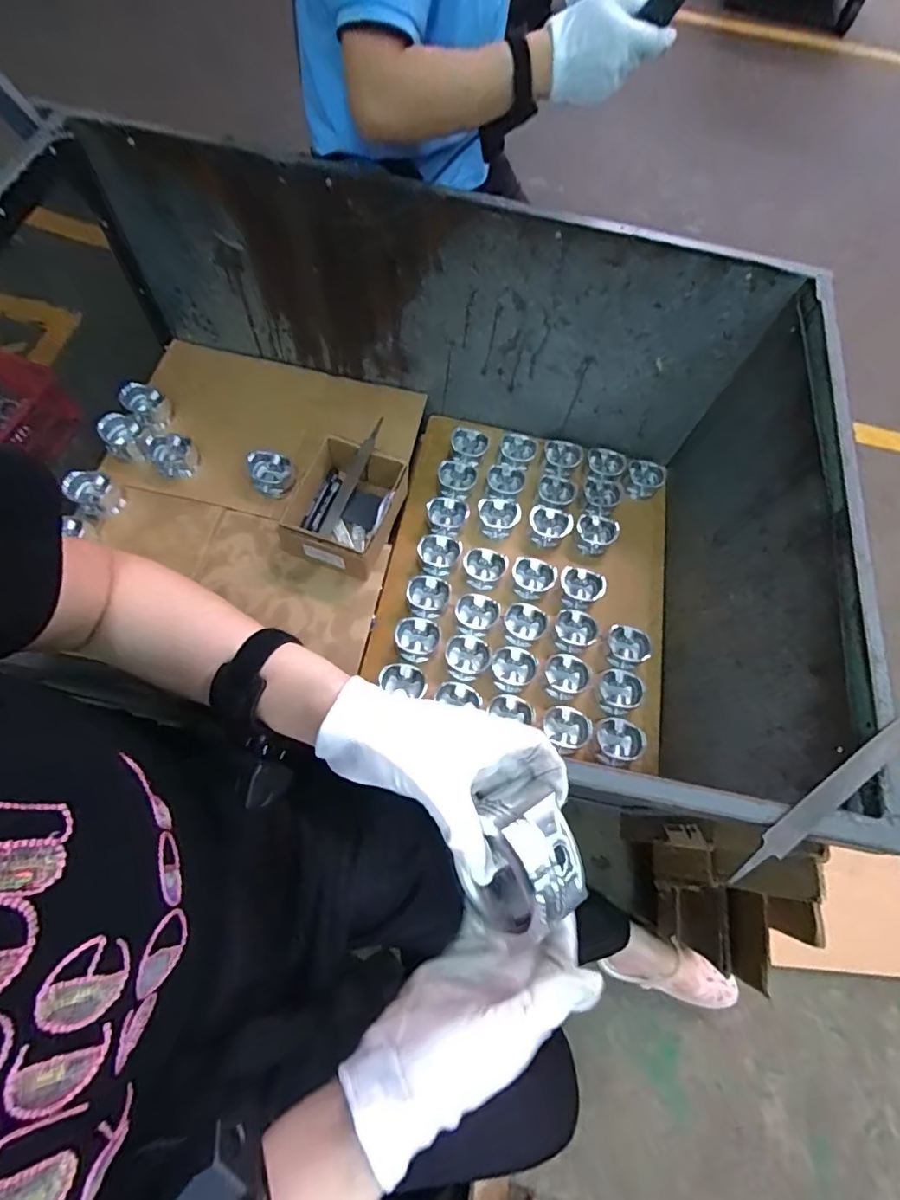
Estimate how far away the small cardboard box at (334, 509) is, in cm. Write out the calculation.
Opposite edges: (381, 418), (318, 563)
True span ≈ 27.4 cm
Span in the image = √((381 - 318)² + (563 - 418)²) = 158 px
Focal length ≈ 510 px
Distance from the camera = focal length × true span / span in the image = 510 × 27.4 / 158 = 88.4 cm
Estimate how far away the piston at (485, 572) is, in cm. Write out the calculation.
Opposite edges: (461, 569), (507, 569)
True span ≈ 8.2 cm
Span in the image = 507 - 461 = 46 px
Distance from the camera = focal length × true span / span in the image = 510 × 8.2 / 46 = 90.9 cm
